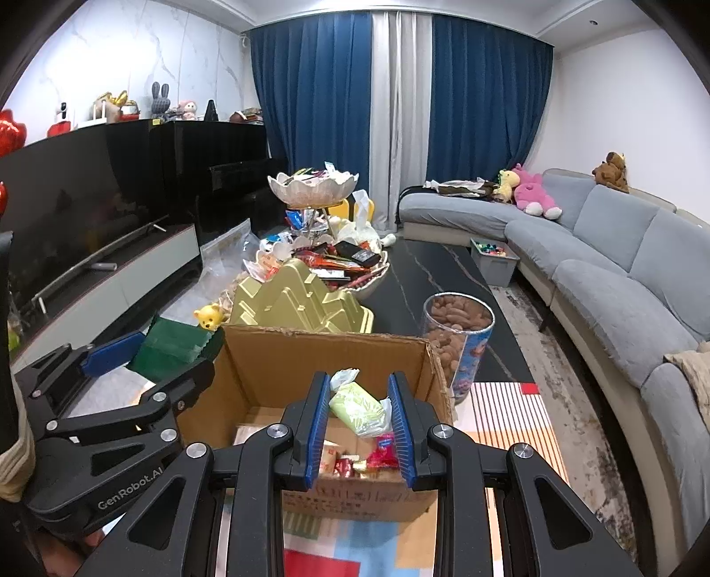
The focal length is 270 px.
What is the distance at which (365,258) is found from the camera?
0.523 meters

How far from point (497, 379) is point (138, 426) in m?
0.479

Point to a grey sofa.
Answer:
[621,275]

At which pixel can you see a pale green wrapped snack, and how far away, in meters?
(357, 406), 0.112 meters

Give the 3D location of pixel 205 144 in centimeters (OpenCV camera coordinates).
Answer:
(-112.8, -118.2, 151.7)

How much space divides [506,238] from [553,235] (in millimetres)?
358

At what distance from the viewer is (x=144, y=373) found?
0.454ft

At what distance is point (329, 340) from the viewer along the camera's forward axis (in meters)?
0.274

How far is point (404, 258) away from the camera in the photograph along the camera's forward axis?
0.859 meters

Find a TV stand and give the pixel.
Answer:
(111, 275)

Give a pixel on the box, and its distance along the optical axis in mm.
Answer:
(311, 360), 290 mm

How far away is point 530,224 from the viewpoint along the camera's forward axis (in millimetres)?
1416

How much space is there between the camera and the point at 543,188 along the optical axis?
1.775m

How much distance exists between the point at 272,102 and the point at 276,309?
9.190 feet

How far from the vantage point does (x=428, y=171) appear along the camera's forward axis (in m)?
2.301

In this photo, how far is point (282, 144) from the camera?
7.586 feet

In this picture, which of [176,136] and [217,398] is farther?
[176,136]

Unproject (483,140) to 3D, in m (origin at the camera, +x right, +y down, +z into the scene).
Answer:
(1.181, -1.567, 2.057)

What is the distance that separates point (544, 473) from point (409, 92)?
9.080ft

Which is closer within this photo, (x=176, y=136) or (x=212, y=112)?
(x=176, y=136)

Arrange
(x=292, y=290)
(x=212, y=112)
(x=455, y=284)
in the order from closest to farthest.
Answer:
(x=292, y=290), (x=455, y=284), (x=212, y=112)
